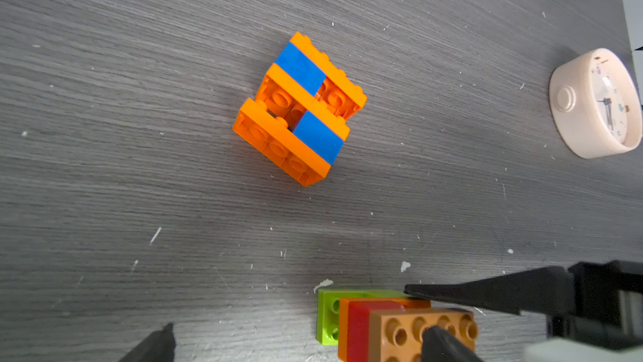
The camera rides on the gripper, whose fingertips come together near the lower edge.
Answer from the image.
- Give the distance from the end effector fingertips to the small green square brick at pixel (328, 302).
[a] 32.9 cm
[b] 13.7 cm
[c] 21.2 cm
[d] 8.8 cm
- d
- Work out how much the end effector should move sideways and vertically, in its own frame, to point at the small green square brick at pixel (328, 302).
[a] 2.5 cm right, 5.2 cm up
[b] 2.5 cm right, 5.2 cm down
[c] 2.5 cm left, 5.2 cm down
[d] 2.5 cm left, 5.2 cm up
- b
